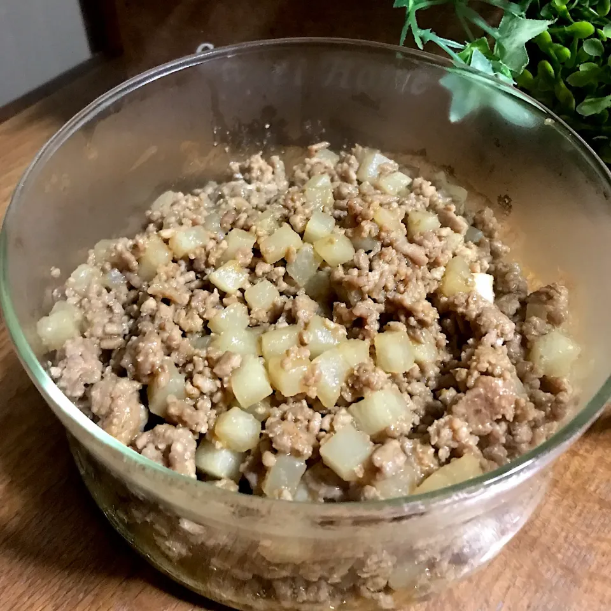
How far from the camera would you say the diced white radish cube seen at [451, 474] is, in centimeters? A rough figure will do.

25

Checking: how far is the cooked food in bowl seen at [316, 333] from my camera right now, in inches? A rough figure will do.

11

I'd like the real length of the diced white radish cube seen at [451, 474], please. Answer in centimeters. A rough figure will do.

2

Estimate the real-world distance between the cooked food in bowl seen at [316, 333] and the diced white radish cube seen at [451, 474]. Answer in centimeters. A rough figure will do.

5

